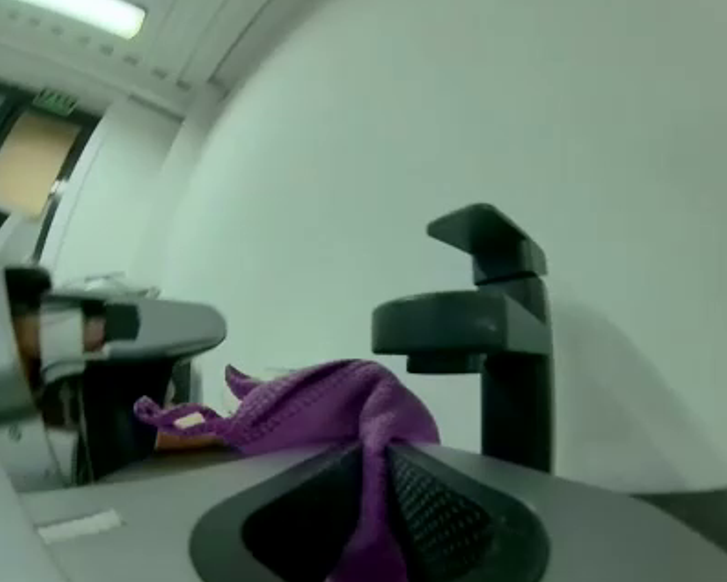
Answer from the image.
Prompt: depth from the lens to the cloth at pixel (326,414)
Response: 10.8cm.

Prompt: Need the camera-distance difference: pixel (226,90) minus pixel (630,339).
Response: 195.1cm.

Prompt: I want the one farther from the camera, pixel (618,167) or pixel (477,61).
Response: Pixel (477,61).

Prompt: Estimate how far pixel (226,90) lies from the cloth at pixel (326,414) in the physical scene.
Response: 302.2cm.

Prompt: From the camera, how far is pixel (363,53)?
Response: 51.7cm.

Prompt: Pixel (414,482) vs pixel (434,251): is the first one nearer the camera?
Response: Yes.

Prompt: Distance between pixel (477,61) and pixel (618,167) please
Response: 25.4cm.

